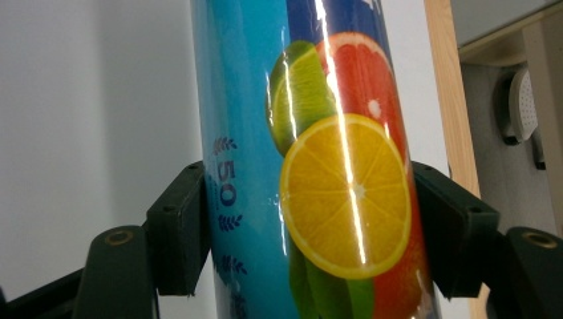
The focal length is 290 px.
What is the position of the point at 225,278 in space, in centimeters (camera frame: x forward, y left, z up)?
(7.3, 1.4, -3.0)

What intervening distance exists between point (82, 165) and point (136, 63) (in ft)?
0.27

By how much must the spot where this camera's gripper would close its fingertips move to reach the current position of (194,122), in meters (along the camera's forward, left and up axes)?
(0.117, 0.078, 0.038)

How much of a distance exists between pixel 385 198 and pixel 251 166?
3.3 cm

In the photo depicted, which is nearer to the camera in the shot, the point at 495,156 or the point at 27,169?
the point at 27,169

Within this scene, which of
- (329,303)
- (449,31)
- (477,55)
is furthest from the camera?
(477,55)

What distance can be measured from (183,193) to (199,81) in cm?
3.2

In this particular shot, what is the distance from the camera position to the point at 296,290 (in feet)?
0.21

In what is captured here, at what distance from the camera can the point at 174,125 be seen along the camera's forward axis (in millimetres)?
223

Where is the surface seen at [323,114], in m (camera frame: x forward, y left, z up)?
(0.068, -0.010, 0.011)

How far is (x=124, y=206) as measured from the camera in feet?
0.66

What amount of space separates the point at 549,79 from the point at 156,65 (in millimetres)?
1396

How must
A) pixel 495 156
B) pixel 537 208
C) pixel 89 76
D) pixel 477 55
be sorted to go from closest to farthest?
pixel 89 76, pixel 477 55, pixel 495 156, pixel 537 208

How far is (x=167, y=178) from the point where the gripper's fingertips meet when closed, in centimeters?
13.9

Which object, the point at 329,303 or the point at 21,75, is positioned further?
the point at 21,75

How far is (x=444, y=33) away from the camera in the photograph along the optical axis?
0.43 meters

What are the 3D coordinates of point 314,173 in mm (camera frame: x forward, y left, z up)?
(67, -8, -3)

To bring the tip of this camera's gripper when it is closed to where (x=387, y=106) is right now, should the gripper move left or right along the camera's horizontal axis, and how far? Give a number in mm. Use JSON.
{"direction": "right", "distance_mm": 18}

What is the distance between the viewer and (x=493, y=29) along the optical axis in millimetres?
1145

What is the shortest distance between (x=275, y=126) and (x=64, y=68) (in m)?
0.20

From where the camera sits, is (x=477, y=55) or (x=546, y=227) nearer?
(x=477, y=55)

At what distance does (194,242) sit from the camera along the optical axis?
0.248ft

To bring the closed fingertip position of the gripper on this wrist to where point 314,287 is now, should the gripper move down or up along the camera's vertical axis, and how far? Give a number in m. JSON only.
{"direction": "down", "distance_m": 0.020}

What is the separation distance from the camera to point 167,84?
22.4cm

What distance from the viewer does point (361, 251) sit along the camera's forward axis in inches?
2.53

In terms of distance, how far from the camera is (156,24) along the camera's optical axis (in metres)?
0.23
